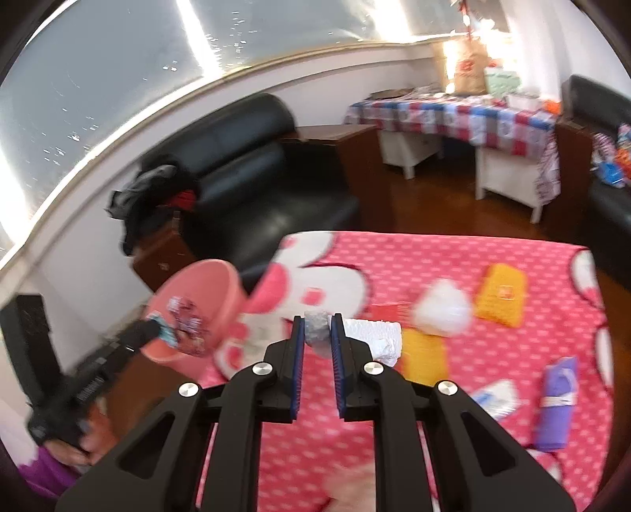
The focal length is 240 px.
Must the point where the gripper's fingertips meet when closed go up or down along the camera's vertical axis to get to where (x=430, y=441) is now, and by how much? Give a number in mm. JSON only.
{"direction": "down", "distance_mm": 22}

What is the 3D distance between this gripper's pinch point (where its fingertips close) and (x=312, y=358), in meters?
0.161

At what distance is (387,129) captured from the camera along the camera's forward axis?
132.3 centimetres

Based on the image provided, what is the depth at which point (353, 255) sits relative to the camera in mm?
365

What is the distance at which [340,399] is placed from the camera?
0.072 m

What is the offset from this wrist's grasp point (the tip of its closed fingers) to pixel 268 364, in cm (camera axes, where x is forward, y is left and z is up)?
(-4.7, 1.9, -0.2)

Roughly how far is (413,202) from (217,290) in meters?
1.178

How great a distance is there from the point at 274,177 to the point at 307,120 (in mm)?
578

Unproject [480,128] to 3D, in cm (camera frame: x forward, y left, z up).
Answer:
(80.8, -75.6, 60.5)

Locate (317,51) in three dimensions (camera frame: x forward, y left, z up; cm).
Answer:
(107.8, -0.4, 127.9)

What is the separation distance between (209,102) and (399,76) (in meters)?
1.520

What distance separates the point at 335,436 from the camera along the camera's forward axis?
19.2 centimetres

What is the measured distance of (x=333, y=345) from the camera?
0.335 feet

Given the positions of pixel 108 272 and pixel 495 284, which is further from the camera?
pixel 108 272

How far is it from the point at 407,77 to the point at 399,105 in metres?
0.867

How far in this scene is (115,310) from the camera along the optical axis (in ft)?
3.981

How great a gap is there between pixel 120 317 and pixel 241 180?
1.309 m

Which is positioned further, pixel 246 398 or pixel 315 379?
pixel 315 379

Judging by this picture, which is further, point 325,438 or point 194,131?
point 194,131

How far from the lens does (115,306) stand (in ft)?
3.956

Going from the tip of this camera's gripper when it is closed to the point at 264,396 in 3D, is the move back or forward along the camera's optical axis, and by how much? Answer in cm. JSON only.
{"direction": "back", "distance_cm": 5.8}

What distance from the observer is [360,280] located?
13.04 inches

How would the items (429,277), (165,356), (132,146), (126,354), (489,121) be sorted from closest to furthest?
(126,354)
(429,277)
(165,356)
(489,121)
(132,146)

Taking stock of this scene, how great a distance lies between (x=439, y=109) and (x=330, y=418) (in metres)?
1.310

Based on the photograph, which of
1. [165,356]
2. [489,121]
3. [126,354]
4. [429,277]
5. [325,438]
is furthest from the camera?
[489,121]

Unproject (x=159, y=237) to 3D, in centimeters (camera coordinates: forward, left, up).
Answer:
(60.1, 46.0, 6.5)

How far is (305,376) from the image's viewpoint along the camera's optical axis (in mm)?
253
